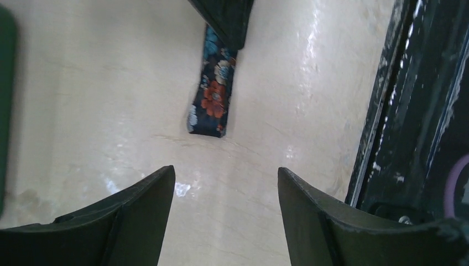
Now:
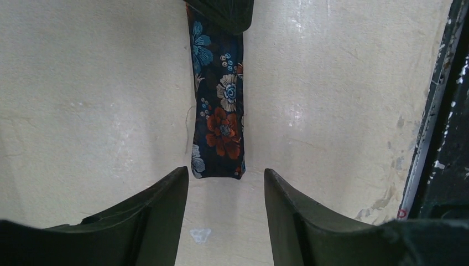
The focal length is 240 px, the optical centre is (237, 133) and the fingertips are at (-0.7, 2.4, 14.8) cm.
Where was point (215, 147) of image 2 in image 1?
[206, 108]
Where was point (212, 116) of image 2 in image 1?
[209, 87]
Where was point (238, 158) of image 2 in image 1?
[221, 117]
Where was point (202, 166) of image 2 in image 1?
[195, 121]
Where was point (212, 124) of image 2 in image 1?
[207, 93]
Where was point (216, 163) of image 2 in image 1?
[205, 120]
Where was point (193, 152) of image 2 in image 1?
[190, 110]
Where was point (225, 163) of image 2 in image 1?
[211, 121]
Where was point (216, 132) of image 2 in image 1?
[209, 98]
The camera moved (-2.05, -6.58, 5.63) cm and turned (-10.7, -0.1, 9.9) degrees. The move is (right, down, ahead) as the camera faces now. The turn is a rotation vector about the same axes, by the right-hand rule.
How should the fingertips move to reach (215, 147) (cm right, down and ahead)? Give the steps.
In image 1: (206, 108)
Lens distortion: small
Without the rotation = (206, 108) rotated by (10.7, 0.1, -9.9) degrees = (197, 67)
Parallax in y = 67 - 147 = -80 px
Pixels from centre = 67 - 133 = -66 px
Depth = (focal length * move down - pixels from centre * move ahead) / parallax = (240 * (-6.58) - (-66) * 5.63) / (-80) = (-1579.2 - (-371.58)) / (-80) = -1207.62 / (-80) = 15.1 cm
Right of the camera = (x - centre x) * depth / focal length = (215 - 237) * 15.1 / 240 = -1.4 cm
Down from the camera = (y - centre y) * depth / focal length = (147 - 133) * 15.1 / 240 = 0.9 cm
Offset = (right, down, depth) - fingertips = (-1.4, 0.9, 15.1) - (-0.7, 2.4, 14.8) = (-0.7, -1.5, 0.3) cm
Between the fingers? maybe
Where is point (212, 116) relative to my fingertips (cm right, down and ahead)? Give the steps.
In image 1: (209, 87)
Lens distortion: small
Without the rotation = (209, 87) rotated by (10.7, 0.1, -9.9) degrees = (196, 44)
Parallax in y = 44 - 116 = -72 px
Pixels from centre = 44 - 133 = -89 px
Depth = (focal length * move down - pixels from centre * move ahead) / parallax = (240 * (-6.58) - (-89) * 5.63) / (-72) = (-1579.2 - (-501.07)) / (-72) = -1078.13 / (-72) = 15.0 cm
Right of the camera = (x - centre x) * depth / focal length = (212 - 237) * 15.0 / 240 = -1.6 cm
Down from the camera = (y - centre y) * depth / focal length = (116 - 133) * 15.0 / 240 = -1.1 cm
Offset = (right, down, depth) - fingertips = (-1.6, -1.1, 15.0) - (-0.7, 2.4, 14.8) = (-0.9, -3.5, 0.2) cm
Between the fingers? no
